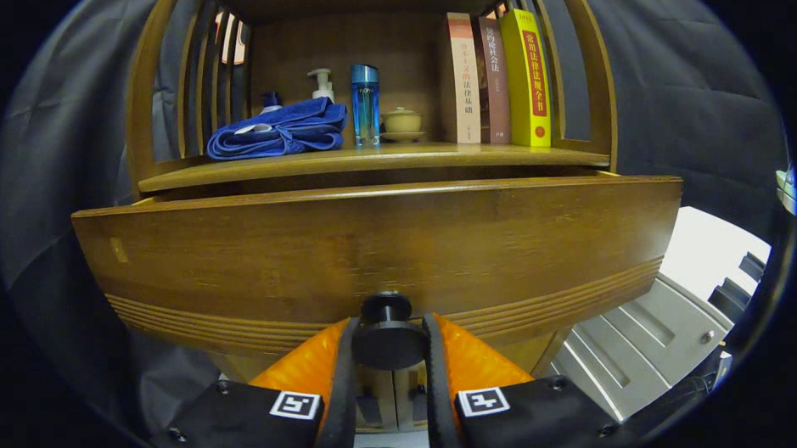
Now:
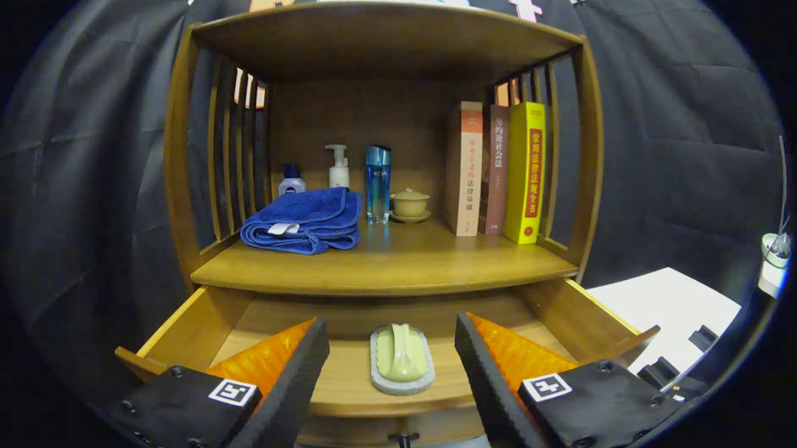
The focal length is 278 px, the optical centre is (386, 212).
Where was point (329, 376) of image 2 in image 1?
hidden
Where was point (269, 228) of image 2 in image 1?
[236, 131]
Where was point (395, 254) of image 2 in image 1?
[386, 150]
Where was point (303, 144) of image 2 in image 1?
[285, 77]
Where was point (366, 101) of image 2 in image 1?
[350, 31]
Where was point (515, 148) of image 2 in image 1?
[510, 52]
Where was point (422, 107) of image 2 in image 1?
[408, 34]
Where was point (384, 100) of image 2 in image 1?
[368, 29]
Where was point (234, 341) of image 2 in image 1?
hidden
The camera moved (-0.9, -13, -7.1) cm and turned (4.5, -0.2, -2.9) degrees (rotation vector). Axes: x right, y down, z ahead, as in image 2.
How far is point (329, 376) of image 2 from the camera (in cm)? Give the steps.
Same point in image 1: hidden, so can't triangulate
Estimated depth ~ 28.1 cm
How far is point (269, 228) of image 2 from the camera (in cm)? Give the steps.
Same point in image 1: (236, 131)
Lens distortion: too large to triangulate
Estimated depth ~ 38.6 cm
